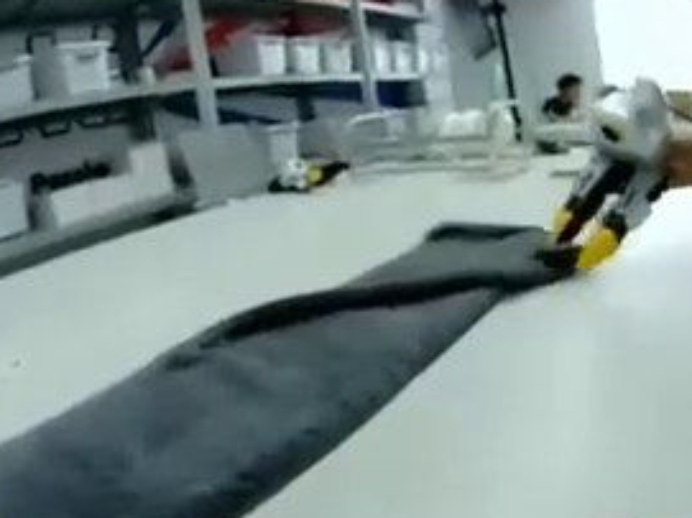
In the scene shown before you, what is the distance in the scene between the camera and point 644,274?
487 millimetres

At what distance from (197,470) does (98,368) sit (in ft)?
0.729

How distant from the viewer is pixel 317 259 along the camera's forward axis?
2.308ft

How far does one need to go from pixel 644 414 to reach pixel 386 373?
169 millimetres

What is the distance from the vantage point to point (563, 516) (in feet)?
0.675

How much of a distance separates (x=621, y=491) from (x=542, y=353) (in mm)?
157

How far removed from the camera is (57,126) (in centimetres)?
257.8

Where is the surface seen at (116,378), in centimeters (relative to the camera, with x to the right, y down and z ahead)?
(-18.8, 9.6, 40.8)

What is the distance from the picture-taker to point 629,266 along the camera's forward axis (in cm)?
51.7

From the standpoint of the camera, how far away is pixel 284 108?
4017mm

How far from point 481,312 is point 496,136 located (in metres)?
0.820

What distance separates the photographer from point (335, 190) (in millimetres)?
1372

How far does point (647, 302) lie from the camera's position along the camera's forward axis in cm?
42.0

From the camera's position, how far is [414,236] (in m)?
0.754

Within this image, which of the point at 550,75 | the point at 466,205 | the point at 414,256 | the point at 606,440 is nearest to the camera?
the point at 606,440

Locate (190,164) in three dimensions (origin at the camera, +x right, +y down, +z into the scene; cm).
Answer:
(-67.3, -42.0, 227.8)

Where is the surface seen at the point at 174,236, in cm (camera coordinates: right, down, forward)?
(-34.4, -5.0, 105.8)

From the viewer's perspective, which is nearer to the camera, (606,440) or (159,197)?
(606,440)

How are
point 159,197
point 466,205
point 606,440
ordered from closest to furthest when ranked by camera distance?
1. point 606,440
2. point 466,205
3. point 159,197

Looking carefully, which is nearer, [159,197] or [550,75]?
[159,197]

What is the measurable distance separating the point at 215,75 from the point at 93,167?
0.976m

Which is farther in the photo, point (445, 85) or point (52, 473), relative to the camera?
point (445, 85)

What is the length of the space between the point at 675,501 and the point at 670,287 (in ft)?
1.000
